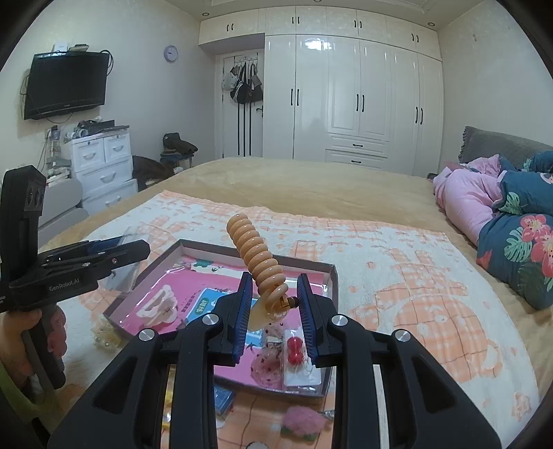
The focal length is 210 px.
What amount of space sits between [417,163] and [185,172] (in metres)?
2.613

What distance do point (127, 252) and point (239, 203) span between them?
551 mm

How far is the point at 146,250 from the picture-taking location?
16.9 cm

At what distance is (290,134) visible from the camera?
2459mm

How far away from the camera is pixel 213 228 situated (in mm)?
519

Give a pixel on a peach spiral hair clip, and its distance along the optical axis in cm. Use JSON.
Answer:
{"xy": [256, 256], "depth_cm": 12.5}

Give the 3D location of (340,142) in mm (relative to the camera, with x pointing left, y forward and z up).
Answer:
(-806, 2355, 1036)

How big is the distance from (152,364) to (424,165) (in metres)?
3.008

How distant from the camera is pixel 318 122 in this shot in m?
2.317

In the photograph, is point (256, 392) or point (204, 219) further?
point (204, 219)

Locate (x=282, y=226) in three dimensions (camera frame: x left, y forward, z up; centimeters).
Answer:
(-2.0, 53.1, 0.4)

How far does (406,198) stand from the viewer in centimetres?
88.3

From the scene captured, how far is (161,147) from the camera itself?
2107mm

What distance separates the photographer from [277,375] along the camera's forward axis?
19.1 centimetres

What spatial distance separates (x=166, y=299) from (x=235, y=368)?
0.454 ft

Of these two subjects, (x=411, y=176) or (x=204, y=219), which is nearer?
(x=204, y=219)

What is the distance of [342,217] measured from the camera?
24.42 inches

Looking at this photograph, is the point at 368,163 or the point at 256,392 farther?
the point at 368,163

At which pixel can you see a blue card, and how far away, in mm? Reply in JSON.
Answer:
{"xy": [204, 304], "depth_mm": 299}
